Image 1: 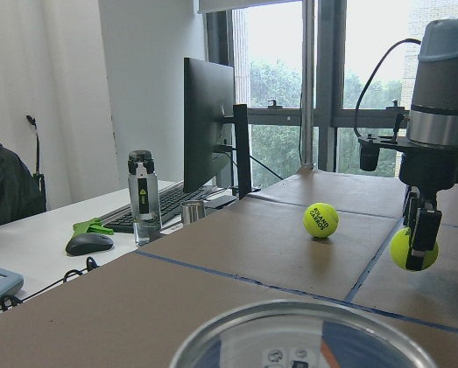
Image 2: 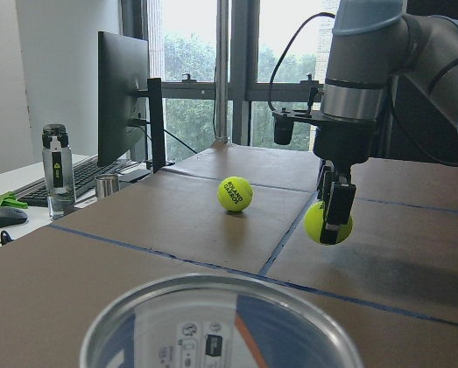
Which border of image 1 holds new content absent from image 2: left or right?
left
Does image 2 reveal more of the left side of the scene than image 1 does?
no
